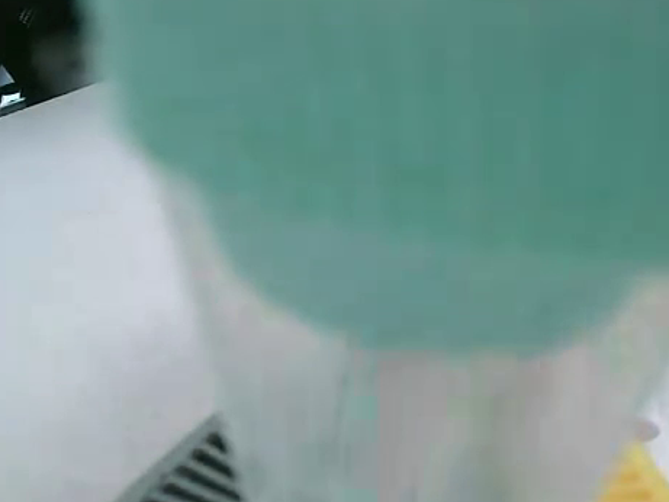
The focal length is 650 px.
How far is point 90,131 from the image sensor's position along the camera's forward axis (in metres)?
0.40

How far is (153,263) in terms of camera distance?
316mm

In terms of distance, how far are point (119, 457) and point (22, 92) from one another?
46.6 cm

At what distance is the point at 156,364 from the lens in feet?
0.91

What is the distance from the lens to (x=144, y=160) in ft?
1.21

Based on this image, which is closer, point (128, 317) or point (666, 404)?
point (666, 404)

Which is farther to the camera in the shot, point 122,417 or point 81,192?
point 81,192

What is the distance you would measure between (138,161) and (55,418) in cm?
15.2

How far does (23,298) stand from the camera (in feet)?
1.04

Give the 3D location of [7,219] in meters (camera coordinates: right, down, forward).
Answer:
(-0.171, -0.017, 0.358)

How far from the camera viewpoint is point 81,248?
33.3 centimetres

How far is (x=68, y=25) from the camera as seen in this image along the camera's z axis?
0.56 metres

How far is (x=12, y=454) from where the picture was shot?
0.868 ft

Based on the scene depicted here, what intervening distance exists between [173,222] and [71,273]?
0.05 meters

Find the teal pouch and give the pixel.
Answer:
[378, 131]

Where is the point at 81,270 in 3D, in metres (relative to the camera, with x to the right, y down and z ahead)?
(-0.120, 0.009, 0.323)

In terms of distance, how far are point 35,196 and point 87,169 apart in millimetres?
30

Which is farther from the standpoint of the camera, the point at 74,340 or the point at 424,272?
the point at 74,340
